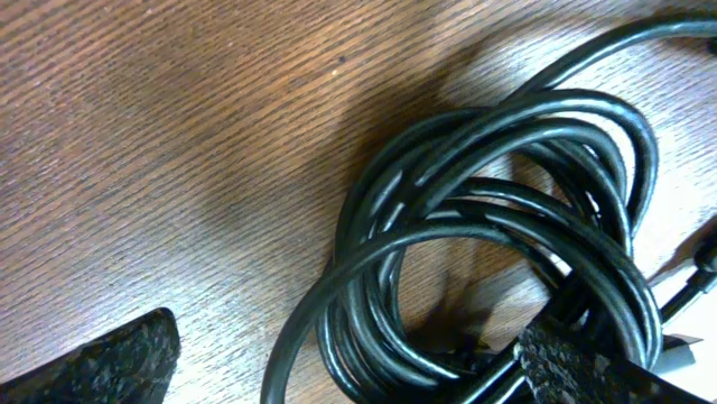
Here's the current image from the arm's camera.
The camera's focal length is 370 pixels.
How far from the camera would you say the spot at x=624, y=349 is?
[A] 18.5 centimeters
[B] 10.5 centimeters
[B]

Is the spot at x=217, y=372 farther from the camera than the spot at x=264, y=195, or is it the other way around?
[A] the spot at x=217, y=372
[B] the spot at x=264, y=195
[A]

How far does the camera sit from the spot at x=151, y=27?
[A] 6.4 centimeters
[B] 13.6 centimeters
[C] 9.3 centimeters
[C]

Determine whether the spot at x=62, y=137 is positioned at a distance of less than 4 centimeters from the camera.
[A] No
[B] Yes
[A]

Which is nearer to us in this shot, the spot at x=519, y=308 or the spot at x=147, y=140?
[A] the spot at x=147, y=140
[B] the spot at x=519, y=308
[A]

